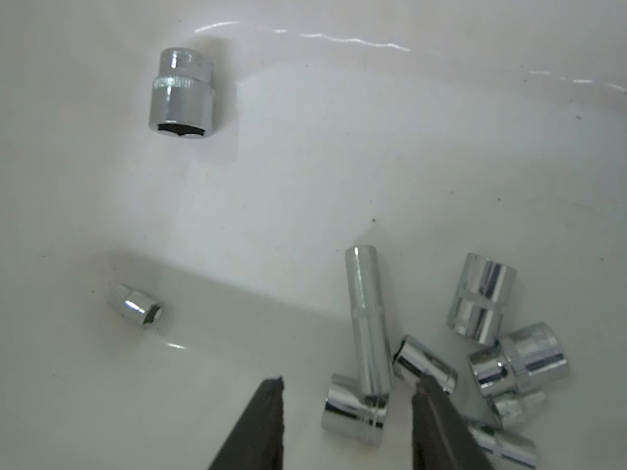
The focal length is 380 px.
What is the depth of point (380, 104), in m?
0.16
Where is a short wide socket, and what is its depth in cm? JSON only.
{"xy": [354, 418], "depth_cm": 14.5}
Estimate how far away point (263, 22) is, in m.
0.17
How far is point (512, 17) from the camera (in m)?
0.13
